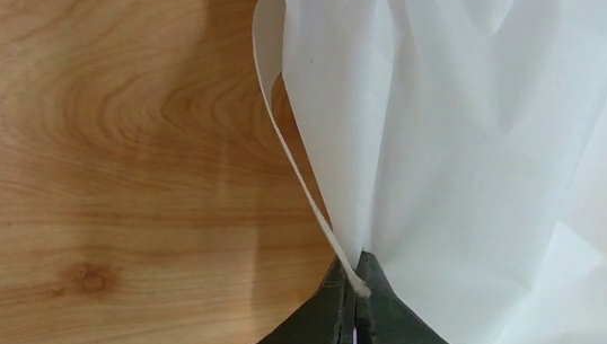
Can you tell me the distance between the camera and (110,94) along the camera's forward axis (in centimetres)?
13.8

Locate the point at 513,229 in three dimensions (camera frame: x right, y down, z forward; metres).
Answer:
(0.082, 0.022, 0.182)

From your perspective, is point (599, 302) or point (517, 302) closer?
point (517, 302)

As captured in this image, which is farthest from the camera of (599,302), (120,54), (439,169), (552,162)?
(599,302)

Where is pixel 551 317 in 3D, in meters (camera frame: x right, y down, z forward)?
(0.122, 0.072, 0.224)

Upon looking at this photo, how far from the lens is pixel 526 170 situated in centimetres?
17.9

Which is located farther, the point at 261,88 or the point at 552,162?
the point at 552,162

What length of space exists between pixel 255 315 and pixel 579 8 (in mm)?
162

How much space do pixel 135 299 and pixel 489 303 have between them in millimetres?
129

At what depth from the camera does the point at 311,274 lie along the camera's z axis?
0.592ft

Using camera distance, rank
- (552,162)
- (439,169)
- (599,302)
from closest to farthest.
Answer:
(439,169) < (552,162) < (599,302)

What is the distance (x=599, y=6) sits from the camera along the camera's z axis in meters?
0.17

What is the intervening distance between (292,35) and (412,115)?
0.04 metres

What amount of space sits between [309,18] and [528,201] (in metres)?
0.11

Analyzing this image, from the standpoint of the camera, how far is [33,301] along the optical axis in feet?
0.47

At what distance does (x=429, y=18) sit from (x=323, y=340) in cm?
10.8

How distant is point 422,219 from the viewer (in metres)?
0.16

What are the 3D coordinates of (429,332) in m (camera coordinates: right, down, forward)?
(0.022, 0.029, 0.084)

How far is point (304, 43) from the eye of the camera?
0.14 metres

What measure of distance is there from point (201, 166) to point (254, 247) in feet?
0.11

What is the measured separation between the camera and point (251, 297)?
0.565 feet

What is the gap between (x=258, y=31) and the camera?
5.88 inches

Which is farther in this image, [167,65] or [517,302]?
[517,302]
